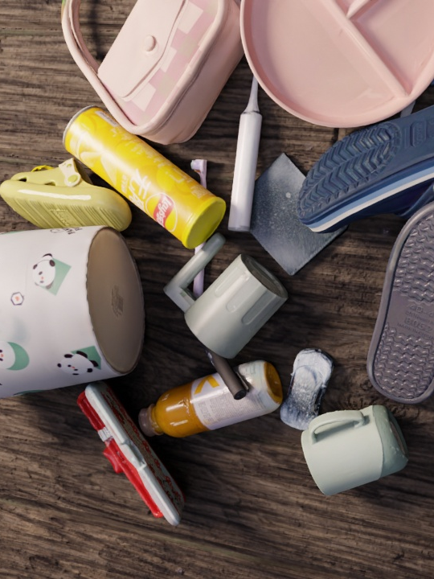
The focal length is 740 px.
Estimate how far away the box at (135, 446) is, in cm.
94.9
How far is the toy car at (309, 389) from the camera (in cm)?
91.5
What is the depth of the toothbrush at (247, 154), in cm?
88.0
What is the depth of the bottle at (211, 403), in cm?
93.7
